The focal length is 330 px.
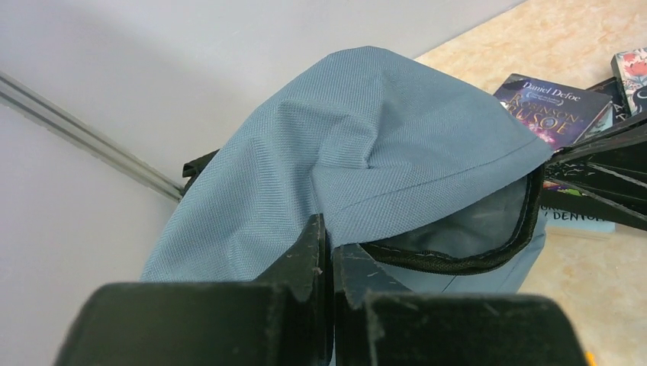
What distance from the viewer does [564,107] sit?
476 millimetres

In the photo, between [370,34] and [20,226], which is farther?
[370,34]

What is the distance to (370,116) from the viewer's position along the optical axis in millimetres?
155

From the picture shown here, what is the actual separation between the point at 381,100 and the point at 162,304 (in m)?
0.146

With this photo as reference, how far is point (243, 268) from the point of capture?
0.492ft

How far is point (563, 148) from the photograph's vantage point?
0.809 ft

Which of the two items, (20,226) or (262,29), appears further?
(262,29)

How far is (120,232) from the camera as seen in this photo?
616 mm

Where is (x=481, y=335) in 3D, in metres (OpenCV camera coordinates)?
(0.014, 0.014, 0.030)

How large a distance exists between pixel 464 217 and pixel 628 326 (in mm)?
359

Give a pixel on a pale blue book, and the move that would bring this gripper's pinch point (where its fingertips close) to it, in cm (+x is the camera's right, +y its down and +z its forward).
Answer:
[574,223], offset (32.3, 3.3, 27.9)

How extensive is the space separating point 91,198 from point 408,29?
0.679 meters

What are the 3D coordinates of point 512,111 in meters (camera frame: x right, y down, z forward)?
(0.290, -0.113, 0.518)

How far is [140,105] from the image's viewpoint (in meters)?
0.621

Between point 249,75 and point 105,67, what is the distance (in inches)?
9.40

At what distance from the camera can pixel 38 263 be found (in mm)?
461

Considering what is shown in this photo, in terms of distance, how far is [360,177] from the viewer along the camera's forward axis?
5.60 inches
